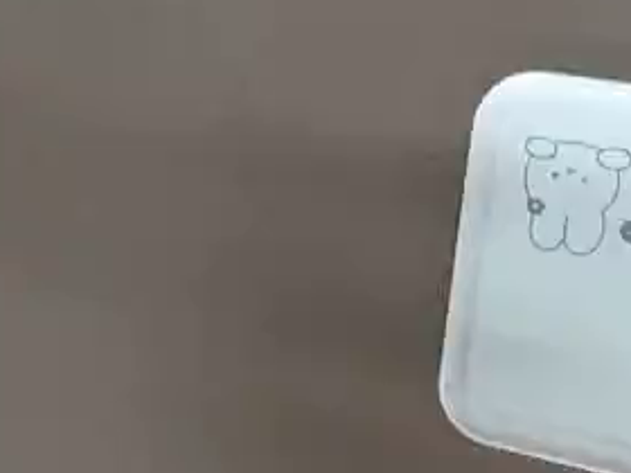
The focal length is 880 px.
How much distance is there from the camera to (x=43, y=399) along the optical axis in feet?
2.186

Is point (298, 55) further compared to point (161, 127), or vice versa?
point (161, 127)

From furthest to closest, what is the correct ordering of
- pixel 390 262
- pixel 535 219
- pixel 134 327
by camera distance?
1. pixel 134 327
2. pixel 390 262
3. pixel 535 219

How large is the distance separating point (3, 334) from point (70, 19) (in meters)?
0.237

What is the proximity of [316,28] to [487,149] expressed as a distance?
129 mm

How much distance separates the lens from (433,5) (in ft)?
1.636

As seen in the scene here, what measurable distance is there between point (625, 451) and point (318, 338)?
20.2cm

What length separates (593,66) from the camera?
46.5cm

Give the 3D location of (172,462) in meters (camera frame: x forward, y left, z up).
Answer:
(0.626, 0.100, -0.161)

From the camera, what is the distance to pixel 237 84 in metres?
0.559

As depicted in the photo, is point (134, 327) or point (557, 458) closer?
point (557, 458)

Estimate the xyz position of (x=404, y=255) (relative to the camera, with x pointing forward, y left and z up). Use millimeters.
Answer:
(528, -55, -12)

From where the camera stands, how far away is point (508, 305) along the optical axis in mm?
504

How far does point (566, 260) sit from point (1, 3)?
417mm

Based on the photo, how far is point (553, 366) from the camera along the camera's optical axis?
1.633 feet

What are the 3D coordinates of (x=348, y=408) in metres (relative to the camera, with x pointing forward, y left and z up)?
(0.560, -0.022, -0.111)

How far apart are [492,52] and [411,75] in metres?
0.050

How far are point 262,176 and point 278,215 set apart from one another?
0.026 m

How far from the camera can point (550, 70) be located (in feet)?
1.559

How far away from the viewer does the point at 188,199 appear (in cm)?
58.7

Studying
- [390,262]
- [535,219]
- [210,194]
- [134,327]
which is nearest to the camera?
[535,219]

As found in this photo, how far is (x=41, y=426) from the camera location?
672mm
